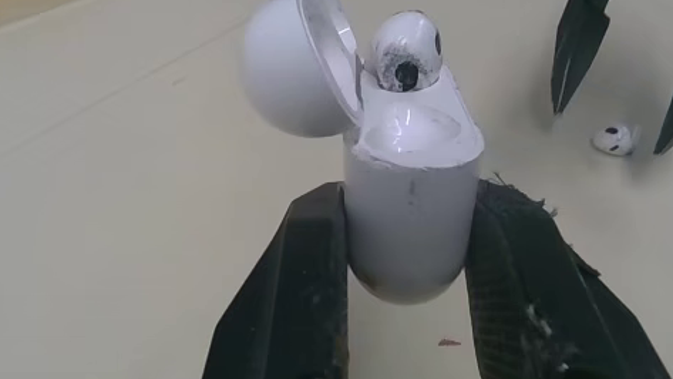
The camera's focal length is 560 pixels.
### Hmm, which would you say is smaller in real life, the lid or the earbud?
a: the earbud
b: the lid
a

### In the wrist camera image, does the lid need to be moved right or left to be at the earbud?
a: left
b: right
b

